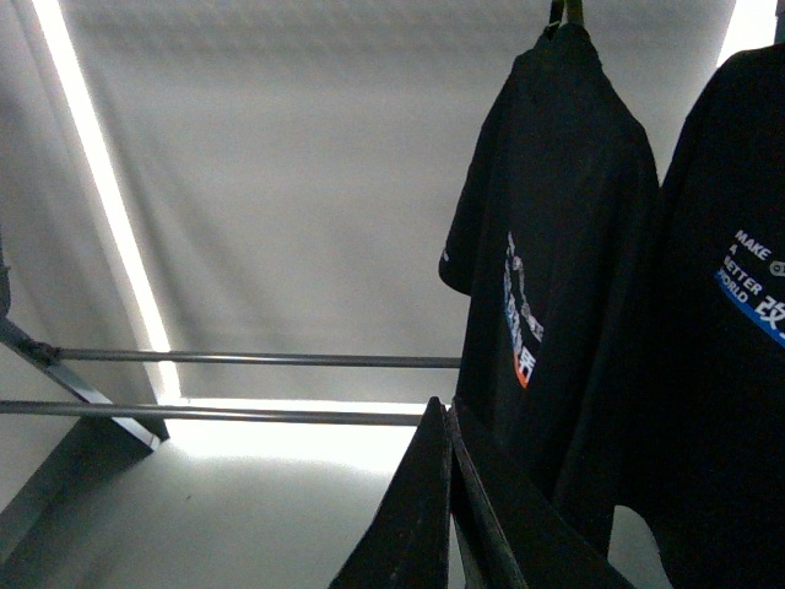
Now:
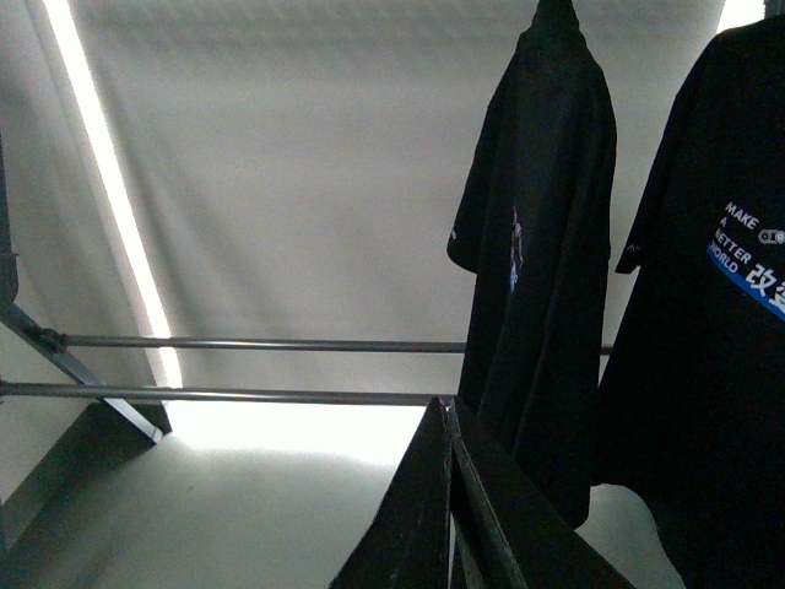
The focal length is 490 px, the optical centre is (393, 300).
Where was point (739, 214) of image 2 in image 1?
[749, 243]
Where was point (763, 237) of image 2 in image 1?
[775, 269]
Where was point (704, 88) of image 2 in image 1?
[716, 114]
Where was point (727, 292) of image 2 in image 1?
[736, 321]
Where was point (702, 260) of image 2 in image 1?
[709, 286]
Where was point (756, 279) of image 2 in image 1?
[766, 311]
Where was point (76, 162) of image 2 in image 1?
[69, 170]
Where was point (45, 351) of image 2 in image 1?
[40, 364]
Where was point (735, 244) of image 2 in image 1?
[745, 274]
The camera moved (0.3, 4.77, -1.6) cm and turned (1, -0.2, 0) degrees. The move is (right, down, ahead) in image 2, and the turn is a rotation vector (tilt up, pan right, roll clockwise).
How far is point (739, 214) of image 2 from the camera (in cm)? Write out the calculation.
Match in image 1: (749, 243)
Lens distortion: small
With the camera's turn undone = (749, 243) rotated by (-1, 0.2, 0) degrees = (751, 252)
Shift in y = 252 − 214 = 38 px
Pixels from centre = 252 − 300 = -48 px
Depth = (focal length × move down − pixels from centre × move ahead) / shift = (490 × 4.77 − (-48) × (-1.6)) / 38 = (2337.3 − 76.8) / 38 = 2260.5 / 38 = 59.5 cm
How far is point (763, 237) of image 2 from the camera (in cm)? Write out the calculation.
Match in image 1: (775, 269)
Lens distortion: small
With the camera's turn undone = (775, 269) rotated by (-1, 0.2, 0) degrees = (777, 278)
Shift in y = 278 − 237 = 41 px
Pixels from centre = 278 − 300 = -22 px
Depth = (focal length × move down − pixels from centre × move ahead) / shift = (490 × 4.77 − (-22) × (-1.6)) / 41 = (2337.3 − 35.2) / 41 = 2302.1 / 41 = 56.1 cm
